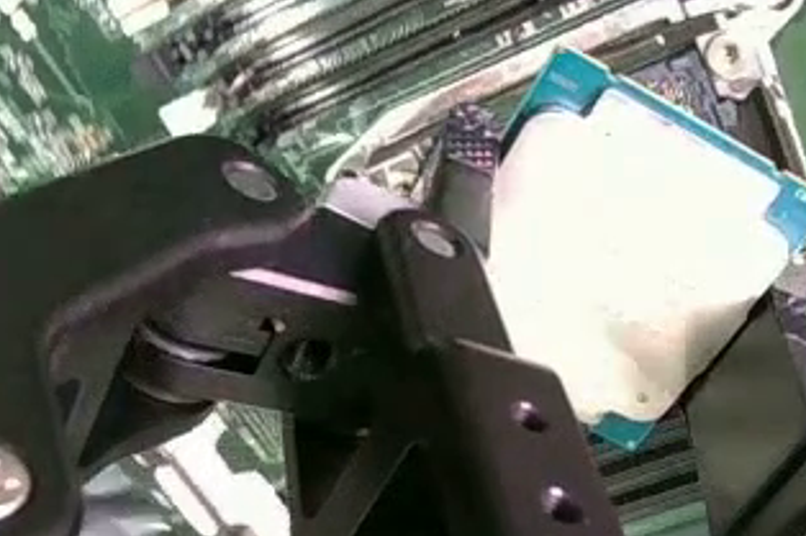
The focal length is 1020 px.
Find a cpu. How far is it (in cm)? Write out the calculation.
Location: (632, 252)
Endpoints: (494, 180), (737, 329)
Apparent size = sqrt((737 - 494)^2 + (329 - 180)^2) = 285 px
Real size: about 4.2 cm
Distance = focal length * real size / apparent size = 1020 * 4.2 / 285 = 15.0 cm
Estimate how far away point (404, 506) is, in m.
0.09
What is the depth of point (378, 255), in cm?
10.9
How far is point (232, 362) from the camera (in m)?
0.10
